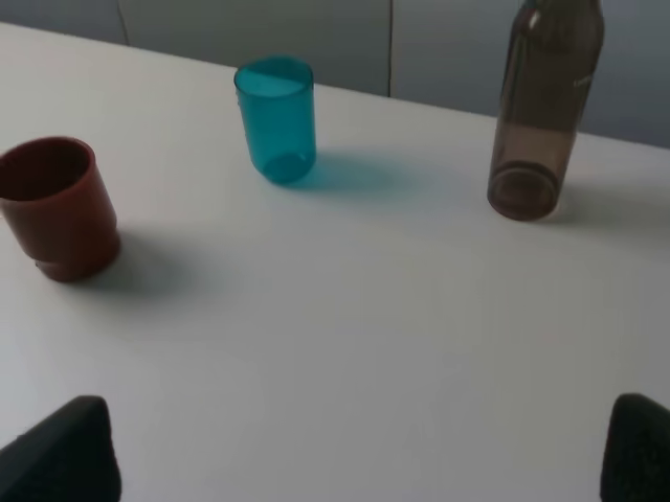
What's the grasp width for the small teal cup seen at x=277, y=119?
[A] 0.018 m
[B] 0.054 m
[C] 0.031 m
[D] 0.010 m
[B] 0.054 m
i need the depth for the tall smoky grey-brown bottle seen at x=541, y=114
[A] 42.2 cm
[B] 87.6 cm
[A] 42.2 cm
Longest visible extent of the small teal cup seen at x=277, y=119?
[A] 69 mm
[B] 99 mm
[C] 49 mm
[B] 99 mm
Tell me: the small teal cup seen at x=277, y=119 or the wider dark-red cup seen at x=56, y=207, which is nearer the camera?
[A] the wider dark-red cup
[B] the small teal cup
[A] the wider dark-red cup
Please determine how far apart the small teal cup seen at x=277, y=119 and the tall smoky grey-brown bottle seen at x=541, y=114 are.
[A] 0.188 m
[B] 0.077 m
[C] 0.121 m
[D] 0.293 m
[A] 0.188 m
